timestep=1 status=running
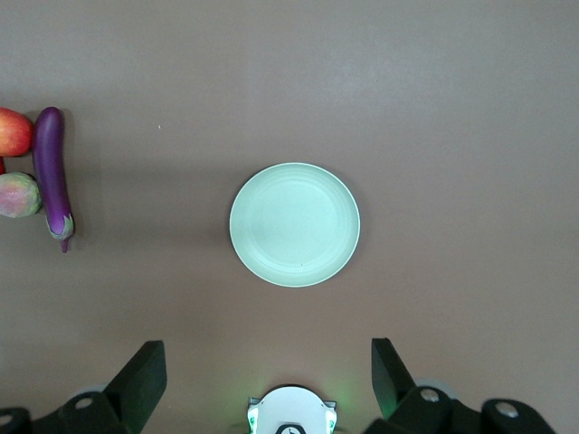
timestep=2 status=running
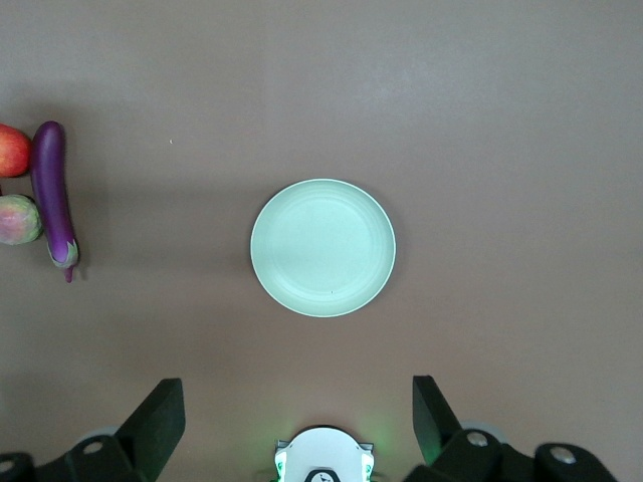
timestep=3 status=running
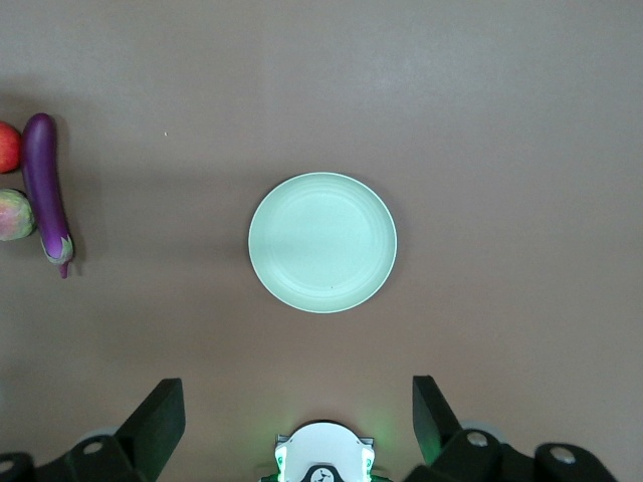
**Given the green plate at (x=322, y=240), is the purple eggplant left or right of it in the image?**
left

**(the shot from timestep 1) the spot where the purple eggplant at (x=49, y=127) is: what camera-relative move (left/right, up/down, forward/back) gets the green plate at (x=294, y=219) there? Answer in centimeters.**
left: 39.8 centimeters / up: 15.0 centimeters / back: 5.7 centimeters

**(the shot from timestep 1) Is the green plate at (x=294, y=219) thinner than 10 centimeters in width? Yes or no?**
no

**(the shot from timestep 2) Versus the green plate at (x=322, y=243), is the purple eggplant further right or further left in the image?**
left

